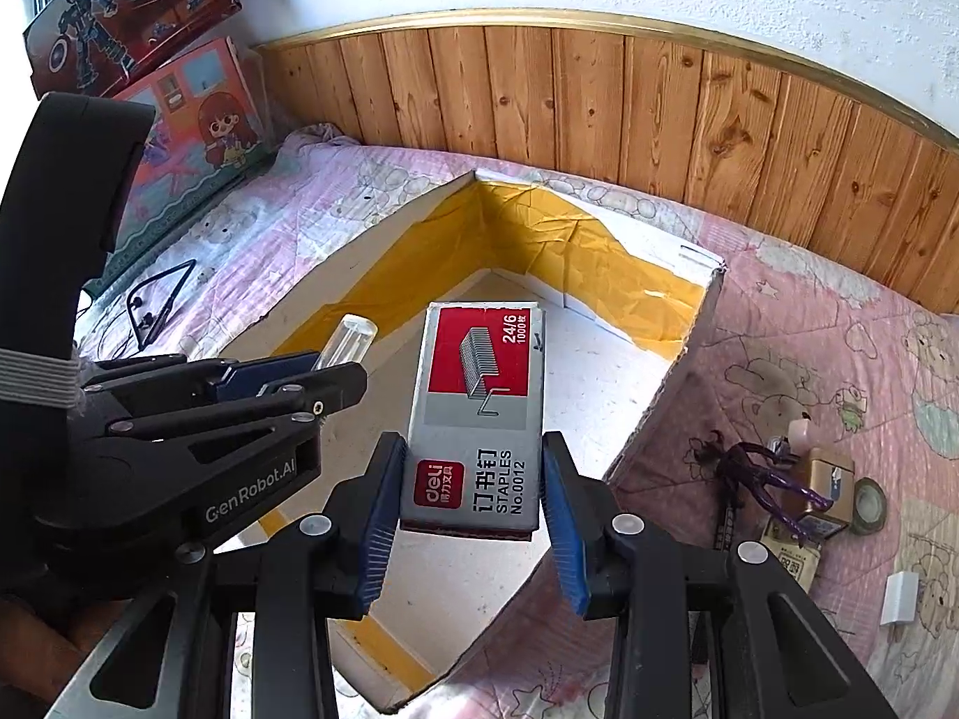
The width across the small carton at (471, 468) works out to 37 mm.
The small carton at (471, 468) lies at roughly 109 mm from the camera.
